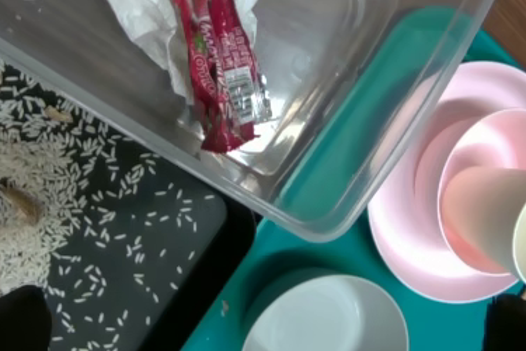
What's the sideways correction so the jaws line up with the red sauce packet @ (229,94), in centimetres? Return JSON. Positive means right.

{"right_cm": -2.4}

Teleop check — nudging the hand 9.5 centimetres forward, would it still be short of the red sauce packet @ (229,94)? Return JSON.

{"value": true}

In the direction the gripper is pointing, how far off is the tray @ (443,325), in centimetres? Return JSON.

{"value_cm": 20.6}

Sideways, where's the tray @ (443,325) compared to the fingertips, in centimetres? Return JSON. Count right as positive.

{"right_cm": 14.6}

